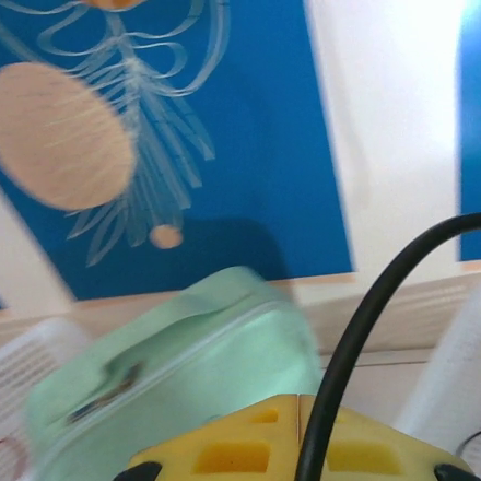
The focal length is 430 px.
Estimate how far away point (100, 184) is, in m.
0.506
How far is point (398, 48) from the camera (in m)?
0.383
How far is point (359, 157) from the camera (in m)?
0.450
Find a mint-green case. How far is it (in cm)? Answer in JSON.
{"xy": [230, 344], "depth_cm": 36.8}
